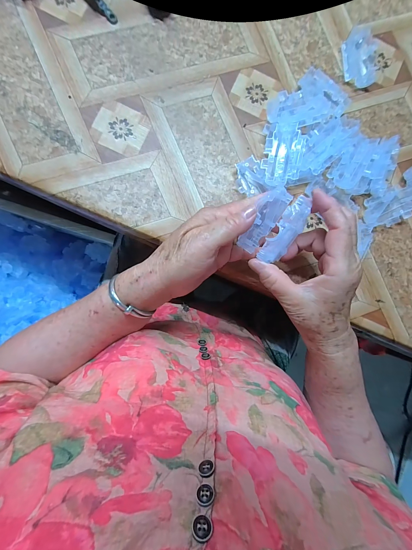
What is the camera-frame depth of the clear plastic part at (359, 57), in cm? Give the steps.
Edges: (358, 26), (359, 88)
True size across the line of sight ≈ 8.2 cm
Apparent size = √((359 - 358)² + (88 - 26)²) = 62 px
Focal length ≈ 230 px
Distance = focal length · true size / apparent size = 230 · 8.2 / 62 = 30.4 cm
